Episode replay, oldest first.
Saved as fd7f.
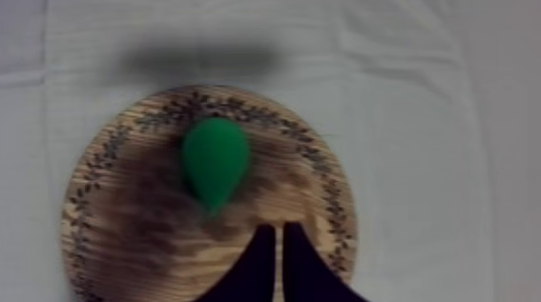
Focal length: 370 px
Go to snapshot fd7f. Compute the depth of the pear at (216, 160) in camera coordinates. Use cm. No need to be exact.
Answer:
32 cm
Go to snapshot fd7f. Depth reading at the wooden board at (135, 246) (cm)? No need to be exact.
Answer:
34 cm
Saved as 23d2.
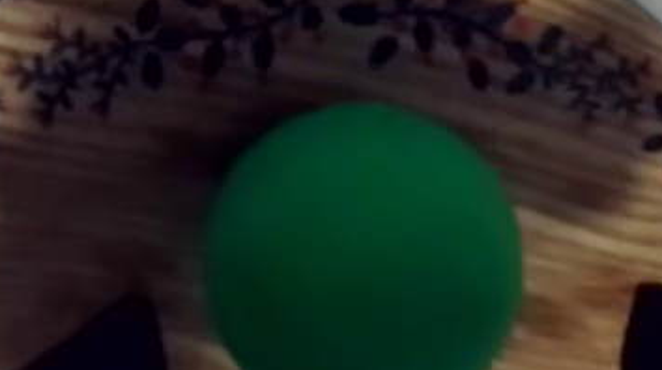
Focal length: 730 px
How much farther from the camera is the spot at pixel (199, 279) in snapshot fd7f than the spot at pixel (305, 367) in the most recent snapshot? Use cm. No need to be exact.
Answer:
22 cm
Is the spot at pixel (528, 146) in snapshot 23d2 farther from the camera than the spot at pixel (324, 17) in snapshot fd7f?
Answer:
No
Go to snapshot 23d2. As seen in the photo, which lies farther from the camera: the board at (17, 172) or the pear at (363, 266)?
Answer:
The board
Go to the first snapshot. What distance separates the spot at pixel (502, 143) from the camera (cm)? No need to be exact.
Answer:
45 cm
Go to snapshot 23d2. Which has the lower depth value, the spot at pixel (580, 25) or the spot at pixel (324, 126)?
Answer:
The spot at pixel (324, 126)
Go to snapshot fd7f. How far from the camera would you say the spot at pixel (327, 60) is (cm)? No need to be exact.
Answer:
41 cm
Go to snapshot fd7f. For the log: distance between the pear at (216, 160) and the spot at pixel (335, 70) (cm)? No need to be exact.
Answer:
18 cm
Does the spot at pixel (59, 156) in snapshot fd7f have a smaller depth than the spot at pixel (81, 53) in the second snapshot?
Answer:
No
